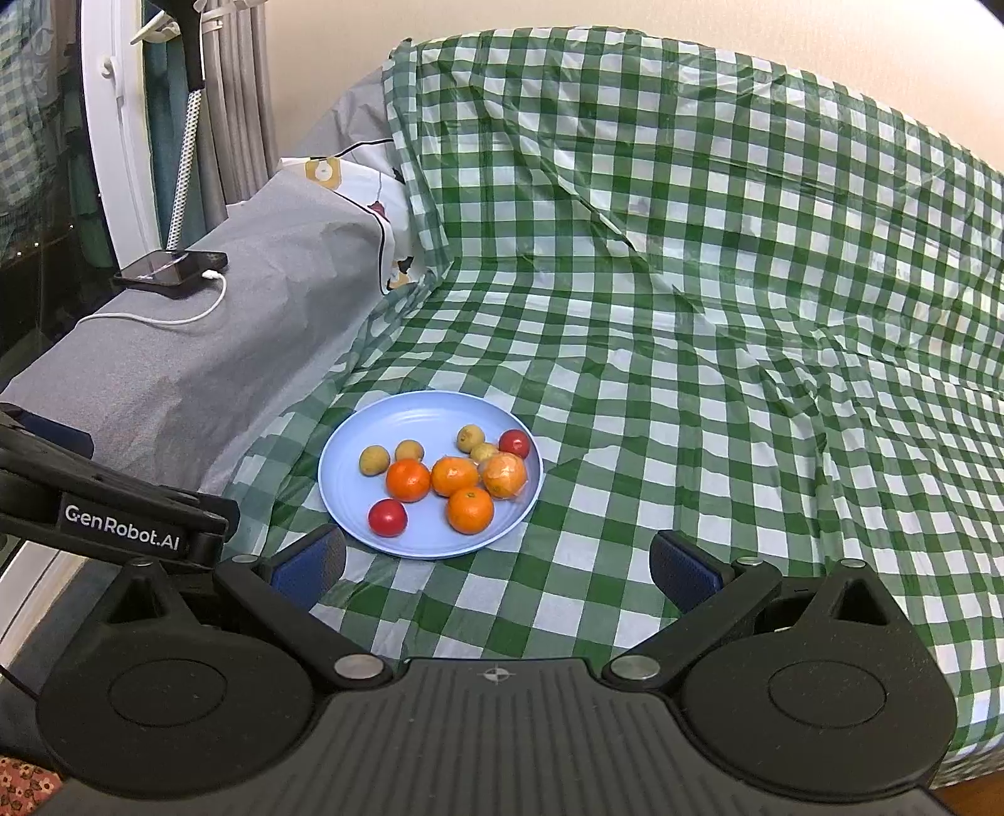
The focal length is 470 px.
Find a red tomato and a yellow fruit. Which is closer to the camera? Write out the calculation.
Red tomato: at (388, 520), depth: about 36.1 cm
Yellow fruit: at (374, 460), depth: about 41.0 cm
Depths: 36.1 < 41.0
Closer: red tomato
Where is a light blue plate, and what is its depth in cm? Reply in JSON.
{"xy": [430, 417], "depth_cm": 47.2}
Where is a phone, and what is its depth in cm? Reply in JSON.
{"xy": [172, 273], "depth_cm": 37.7}
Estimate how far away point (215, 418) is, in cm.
39.9
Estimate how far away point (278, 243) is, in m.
0.48
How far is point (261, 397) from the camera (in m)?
0.47
